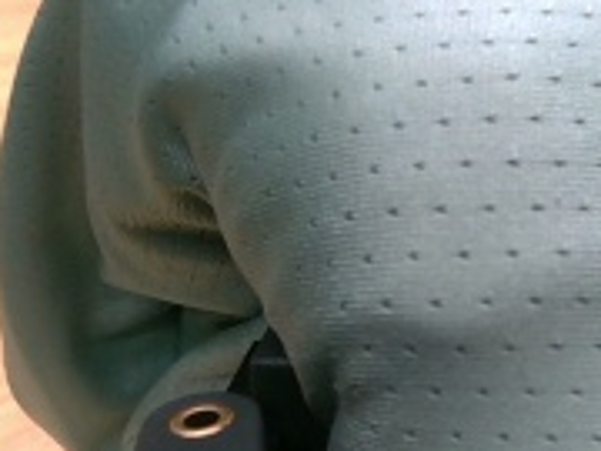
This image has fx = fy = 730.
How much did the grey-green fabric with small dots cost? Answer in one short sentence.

I can't tell its price from the photo.

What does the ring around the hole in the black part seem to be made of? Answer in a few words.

Brass or copper-coloured metal

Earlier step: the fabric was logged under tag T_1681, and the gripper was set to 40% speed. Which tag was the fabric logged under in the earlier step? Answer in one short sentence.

The fabric was logged under tag T_1681.

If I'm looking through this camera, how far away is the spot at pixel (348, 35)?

approx. 7.1 centimetres

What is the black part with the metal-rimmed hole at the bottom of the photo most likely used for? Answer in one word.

Gripping

